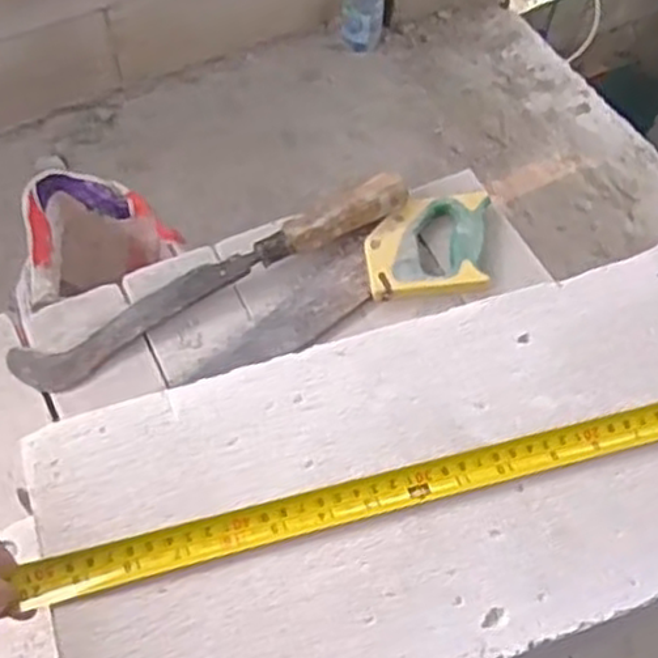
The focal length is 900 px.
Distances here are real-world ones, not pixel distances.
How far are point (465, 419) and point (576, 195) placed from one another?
1361 mm

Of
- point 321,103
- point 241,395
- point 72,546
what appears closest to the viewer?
point 72,546

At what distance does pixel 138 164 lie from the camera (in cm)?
175.6

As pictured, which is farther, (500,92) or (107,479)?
(500,92)

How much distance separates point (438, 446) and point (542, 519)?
6.7 centimetres

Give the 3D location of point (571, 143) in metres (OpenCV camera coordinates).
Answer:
(0.496, -0.380, 1.830)

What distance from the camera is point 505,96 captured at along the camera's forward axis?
1.916 metres

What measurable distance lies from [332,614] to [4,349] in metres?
0.526

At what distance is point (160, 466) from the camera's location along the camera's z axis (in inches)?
18.99

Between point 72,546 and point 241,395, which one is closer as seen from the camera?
point 72,546

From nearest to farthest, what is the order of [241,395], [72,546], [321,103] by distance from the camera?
[72,546], [241,395], [321,103]

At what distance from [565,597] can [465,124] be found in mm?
1526

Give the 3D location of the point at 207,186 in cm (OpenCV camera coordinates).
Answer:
(-23.7, -27.8, 176.6)

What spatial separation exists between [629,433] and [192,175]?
1.385 m

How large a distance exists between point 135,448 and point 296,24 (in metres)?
1.534

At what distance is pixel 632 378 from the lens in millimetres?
519

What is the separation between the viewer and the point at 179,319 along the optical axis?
2.884 feet

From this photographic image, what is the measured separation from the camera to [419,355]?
52.2cm

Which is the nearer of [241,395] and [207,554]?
[207,554]

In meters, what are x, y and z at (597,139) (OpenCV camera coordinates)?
(0.549, -0.388, 1.828)

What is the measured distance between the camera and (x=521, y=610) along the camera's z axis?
1.467 feet

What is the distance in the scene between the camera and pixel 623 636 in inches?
28.58

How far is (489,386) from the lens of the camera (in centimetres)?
51.6
